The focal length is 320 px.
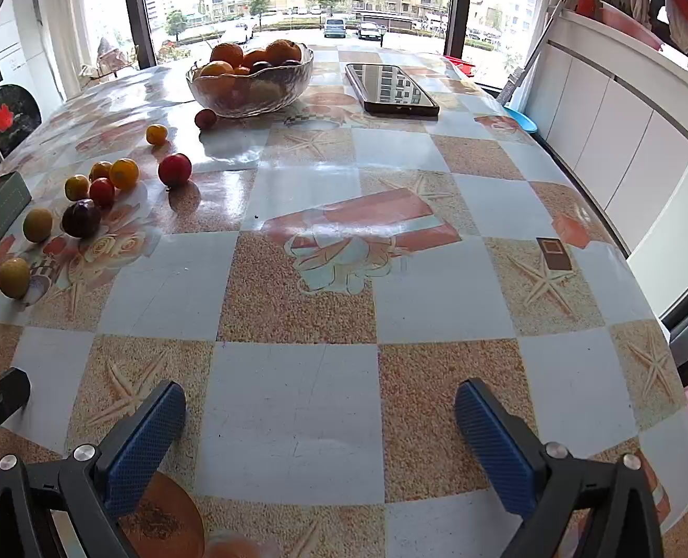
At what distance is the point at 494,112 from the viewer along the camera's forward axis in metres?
0.30

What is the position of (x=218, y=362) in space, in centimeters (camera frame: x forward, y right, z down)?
(11.7, -4.9, 3.3)

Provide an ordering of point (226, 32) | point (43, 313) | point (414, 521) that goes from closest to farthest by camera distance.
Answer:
1. point (414, 521)
2. point (43, 313)
3. point (226, 32)

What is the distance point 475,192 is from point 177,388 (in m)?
0.20

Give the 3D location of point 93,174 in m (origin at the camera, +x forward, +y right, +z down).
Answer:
(0.179, -0.187, -0.083)

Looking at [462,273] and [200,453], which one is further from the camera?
[462,273]

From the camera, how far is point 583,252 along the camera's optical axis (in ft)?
0.55

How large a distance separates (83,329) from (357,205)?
16.3cm

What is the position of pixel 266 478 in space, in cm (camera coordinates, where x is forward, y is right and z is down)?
(9.1, -2.5, 6.7)

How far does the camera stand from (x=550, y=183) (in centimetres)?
21.3

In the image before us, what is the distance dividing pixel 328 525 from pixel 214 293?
0.11 metres

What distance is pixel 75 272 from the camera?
0.14 metres

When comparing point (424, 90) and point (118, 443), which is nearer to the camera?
point (118, 443)

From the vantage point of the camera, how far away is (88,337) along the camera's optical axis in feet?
0.38

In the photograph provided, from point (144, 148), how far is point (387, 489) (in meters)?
0.30

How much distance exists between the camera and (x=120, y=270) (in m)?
0.14

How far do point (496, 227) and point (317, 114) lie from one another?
0.18 meters

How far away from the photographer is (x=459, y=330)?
5.19 inches

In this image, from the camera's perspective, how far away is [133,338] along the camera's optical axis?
4.70 inches

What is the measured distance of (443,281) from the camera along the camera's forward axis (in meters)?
0.15

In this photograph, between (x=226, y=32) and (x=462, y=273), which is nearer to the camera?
(x=462, y=273)

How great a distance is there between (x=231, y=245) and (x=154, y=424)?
9.9 cm

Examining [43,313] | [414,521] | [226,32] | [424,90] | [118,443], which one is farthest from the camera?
[226,32]
